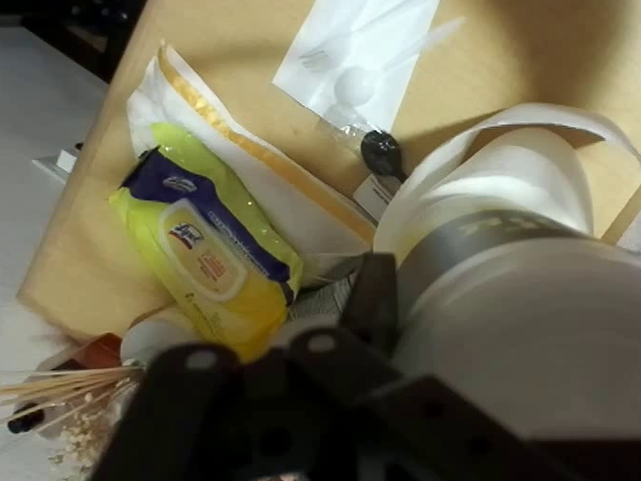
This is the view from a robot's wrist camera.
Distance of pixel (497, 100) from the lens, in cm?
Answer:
60.9 centimetres.
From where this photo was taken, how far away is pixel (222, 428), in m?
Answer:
0.103 metres.
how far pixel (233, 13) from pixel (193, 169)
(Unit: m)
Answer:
0.154 metres.
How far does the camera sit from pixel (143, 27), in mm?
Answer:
718 millimetres.
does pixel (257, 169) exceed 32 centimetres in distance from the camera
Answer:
Yes.
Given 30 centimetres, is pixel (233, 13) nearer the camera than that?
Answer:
No.
